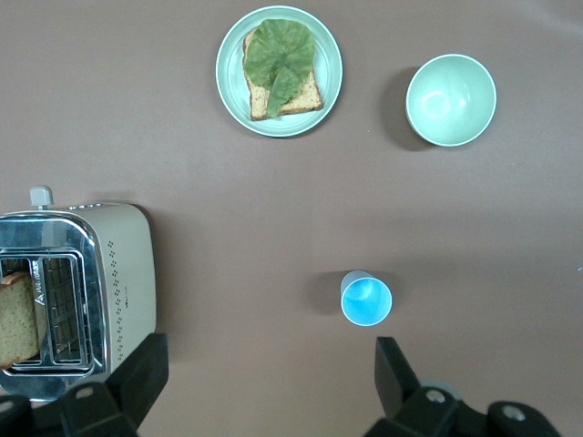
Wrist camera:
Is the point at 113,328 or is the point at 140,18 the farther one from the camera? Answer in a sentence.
Of the point at 113,328 and the point at 140,18, the one farther from the camera is the point at 140,18.
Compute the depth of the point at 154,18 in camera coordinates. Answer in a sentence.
The estimated depth of the point at 154,18 from the camera is 22.2 in.
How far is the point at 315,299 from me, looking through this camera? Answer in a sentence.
Measured from the camera, the point at 315,299 is 24.4 in away.
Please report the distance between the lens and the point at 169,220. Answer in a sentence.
The distance from the camera to the point at 169,220 is 23.8 in.
